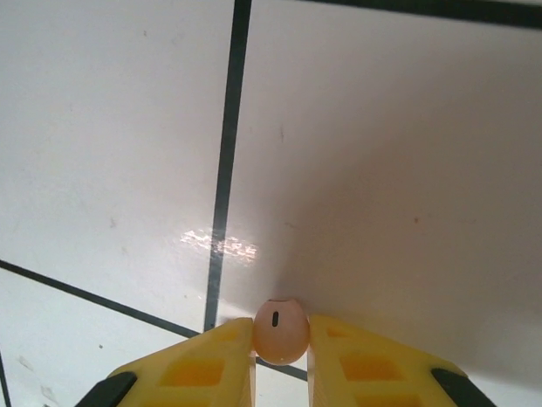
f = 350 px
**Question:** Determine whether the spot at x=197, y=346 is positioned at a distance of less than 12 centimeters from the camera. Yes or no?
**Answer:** yes

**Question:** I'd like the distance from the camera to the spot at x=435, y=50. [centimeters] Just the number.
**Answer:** 6.7

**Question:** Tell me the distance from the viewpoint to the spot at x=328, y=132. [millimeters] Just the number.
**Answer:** 78

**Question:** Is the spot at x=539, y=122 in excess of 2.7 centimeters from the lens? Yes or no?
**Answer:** yes

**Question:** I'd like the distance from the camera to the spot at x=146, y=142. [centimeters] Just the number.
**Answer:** 9.4

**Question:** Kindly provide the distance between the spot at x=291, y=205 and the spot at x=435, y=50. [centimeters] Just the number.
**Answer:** 4.5

